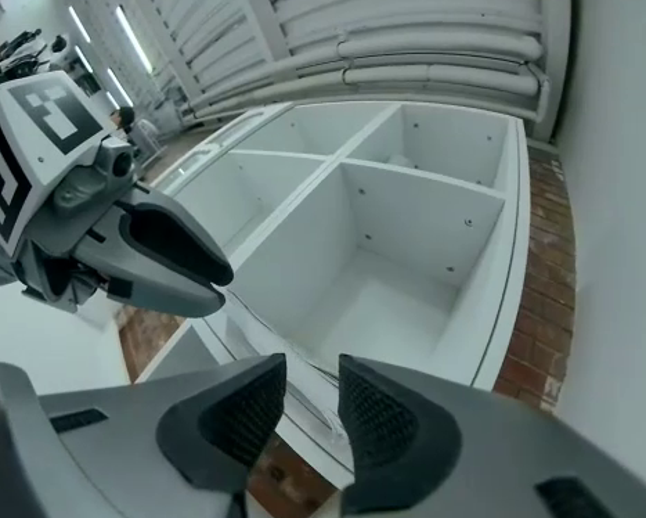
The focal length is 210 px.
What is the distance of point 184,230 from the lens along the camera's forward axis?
150 mm

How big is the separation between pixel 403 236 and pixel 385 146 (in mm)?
224

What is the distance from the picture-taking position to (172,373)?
8.80 inches

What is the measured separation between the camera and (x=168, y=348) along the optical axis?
21.7 cm

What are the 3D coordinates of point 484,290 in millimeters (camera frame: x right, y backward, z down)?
(175, -197, 35)

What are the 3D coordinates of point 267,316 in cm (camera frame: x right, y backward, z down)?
(-9.4, -34.6, 9.9)

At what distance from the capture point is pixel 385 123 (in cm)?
41.5

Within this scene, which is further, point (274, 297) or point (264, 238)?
point (274, 297)

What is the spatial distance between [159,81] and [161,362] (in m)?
4.85

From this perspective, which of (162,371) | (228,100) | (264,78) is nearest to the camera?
(162,371)

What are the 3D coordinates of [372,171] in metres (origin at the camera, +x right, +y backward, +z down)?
(0.083, -0.323, -0.143)

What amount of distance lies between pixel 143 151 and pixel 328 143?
11.138 feet

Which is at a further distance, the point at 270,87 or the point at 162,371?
the point at 270,87

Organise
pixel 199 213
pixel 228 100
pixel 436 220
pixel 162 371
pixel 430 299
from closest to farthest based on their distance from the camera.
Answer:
pixel 162 371
pixel 436 220
pixel 430 299
pixel 199 213
pixel 228 100

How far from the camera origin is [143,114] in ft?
9.14

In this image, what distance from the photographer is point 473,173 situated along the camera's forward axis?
47.4cm

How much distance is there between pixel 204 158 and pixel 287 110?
35.7 centimetres

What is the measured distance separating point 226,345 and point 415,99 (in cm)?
133.4

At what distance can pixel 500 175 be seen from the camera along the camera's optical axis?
37.2 centimetres

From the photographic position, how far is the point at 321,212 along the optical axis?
0.35 meters

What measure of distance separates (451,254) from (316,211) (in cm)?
25.6

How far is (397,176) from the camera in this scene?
302 mm

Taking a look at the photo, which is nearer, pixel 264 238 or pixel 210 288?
pixel 210 288
